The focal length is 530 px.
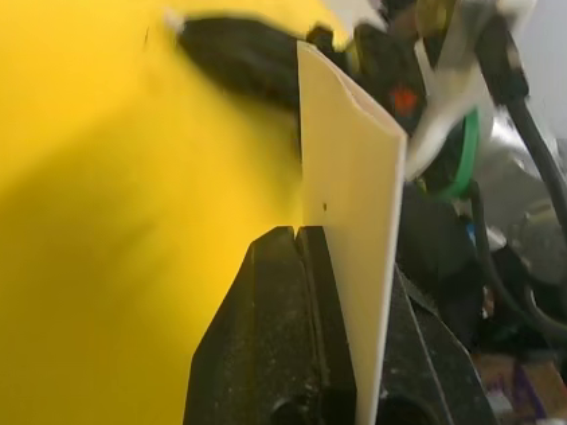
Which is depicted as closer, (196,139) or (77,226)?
(77,226)

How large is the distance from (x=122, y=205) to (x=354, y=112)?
0.112m

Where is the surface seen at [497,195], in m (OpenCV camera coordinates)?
(0.108, -0.009, 0.270)

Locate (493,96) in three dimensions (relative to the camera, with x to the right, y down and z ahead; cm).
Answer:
(7.1, -4.0, 18.2)

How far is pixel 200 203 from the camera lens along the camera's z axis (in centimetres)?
19.1

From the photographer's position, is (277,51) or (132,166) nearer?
(132,166)

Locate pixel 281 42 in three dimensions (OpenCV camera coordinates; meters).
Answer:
(-0.001, -0.073, 0.227)

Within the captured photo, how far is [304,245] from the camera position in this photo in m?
0.079

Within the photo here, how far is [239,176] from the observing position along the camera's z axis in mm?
219

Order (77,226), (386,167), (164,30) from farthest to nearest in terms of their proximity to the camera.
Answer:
(164,30) > (77,226) > (386,167)

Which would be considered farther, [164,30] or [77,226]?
[164,30]

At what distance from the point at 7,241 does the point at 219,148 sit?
0.106 meters

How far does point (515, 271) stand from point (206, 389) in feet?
0.877

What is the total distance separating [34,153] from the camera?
0.463 ft

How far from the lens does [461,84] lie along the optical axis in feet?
0.698

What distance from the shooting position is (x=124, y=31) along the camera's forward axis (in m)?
0.199

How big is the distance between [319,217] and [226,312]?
0.080ft

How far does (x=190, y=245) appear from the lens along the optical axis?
0.176 metres

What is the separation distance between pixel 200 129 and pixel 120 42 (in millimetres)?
44

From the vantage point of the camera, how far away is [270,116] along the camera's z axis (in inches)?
10.26

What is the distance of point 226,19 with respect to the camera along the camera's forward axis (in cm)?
22.2

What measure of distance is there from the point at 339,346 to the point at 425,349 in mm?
10

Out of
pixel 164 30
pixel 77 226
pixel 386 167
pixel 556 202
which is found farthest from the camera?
pixel 164 30
